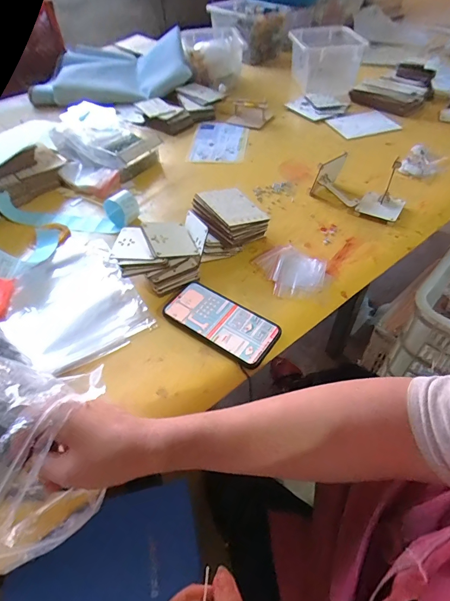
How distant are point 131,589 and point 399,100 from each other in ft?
3.970

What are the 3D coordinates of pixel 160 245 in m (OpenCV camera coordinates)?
(-0.098, -0.083, 0.544)

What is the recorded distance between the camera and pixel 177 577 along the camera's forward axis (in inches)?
23.62

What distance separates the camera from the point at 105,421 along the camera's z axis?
12.28 inches

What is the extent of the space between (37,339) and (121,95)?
90.1cm

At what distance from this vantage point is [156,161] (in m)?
0.836

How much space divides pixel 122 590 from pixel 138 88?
1.262 meters

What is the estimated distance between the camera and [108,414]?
322mm

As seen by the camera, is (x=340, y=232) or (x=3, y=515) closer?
(x=3, y=515)

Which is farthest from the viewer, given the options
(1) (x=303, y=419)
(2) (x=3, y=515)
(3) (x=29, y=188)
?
(3) (x=29, y=188)

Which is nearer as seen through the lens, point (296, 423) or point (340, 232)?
point (296, 423)

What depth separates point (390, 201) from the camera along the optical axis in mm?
672

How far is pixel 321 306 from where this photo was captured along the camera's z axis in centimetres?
52.6

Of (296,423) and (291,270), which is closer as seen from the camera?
(296,423)

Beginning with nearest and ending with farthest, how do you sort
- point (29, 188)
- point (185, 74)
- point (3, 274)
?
point (3, 274) < point (29, 188) < point (185, 74)

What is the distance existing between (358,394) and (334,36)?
4.229ft

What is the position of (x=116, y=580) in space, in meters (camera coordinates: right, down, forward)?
(-0.179, 0.463, 0.591)

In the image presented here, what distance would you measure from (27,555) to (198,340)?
28.2 centimetres

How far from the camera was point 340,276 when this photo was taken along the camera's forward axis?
56.7 centimetres

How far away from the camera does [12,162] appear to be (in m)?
0.737

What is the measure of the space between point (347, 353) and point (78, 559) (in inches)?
43.82

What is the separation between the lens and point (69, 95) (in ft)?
3.646

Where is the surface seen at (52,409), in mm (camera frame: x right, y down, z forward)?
(-144, 92, 300)
